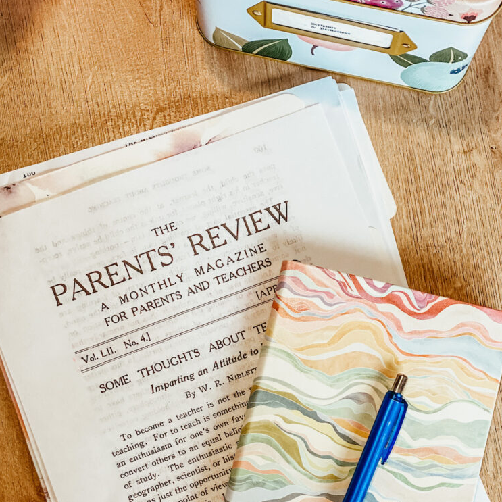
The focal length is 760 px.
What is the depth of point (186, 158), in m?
0.46
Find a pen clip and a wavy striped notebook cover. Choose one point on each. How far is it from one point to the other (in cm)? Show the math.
Pen clip: pixel (393, 436), depth ≈ 41.8 cm
Wavy striped notebook cover: pixel (324, 453), depth ≈ 42.8 cm
Offset across the image ≈ 3.9 cm
Depth offset = 42.8 - 41.8 = 1.0 cm
Straight-line distance = √(offset across the image² + depth offset²) = √(3.9² + 1.0²) = 4.0 cm
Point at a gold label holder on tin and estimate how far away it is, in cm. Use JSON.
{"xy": [331, 28], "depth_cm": 40.9}
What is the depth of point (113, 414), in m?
0.44
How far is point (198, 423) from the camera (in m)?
0.45
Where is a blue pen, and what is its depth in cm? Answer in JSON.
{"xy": [359, 486], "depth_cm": 41.6}
